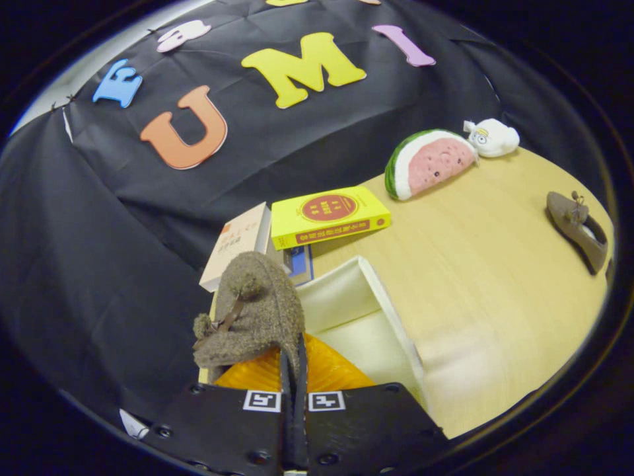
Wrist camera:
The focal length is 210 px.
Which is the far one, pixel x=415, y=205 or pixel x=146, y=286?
Comparing pixel x=146, y=286 and pixel x=415, y=205, the more distant object is pixel x=146, y=286.
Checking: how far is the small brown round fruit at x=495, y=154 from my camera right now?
I don't see a small brown round fruit.
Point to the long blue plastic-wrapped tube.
I don't see the long blue plastic-wrapped tube anywhere in the frame.
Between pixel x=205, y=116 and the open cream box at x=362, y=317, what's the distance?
Pixel x=205, y=116 and the open cream box at x=362, y=317 sit about 0.827 m from each other.
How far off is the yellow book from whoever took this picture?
The camera is separated from the yellow book by 0.467 m.
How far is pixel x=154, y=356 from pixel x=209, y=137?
The straight-line distance between pixel x=154, y=356 and pixel x=209, y=137 is 1.027 m.
